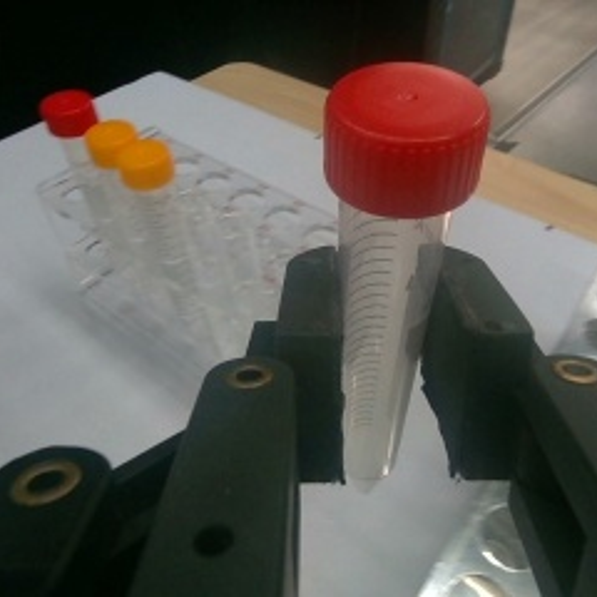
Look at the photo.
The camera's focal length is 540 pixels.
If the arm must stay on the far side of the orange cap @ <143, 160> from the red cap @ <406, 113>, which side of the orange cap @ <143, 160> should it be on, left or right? Left.
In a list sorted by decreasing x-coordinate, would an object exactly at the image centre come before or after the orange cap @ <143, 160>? Before.
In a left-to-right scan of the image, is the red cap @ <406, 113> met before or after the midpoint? After.
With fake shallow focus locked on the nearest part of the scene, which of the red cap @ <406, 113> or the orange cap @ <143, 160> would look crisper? The red cap.
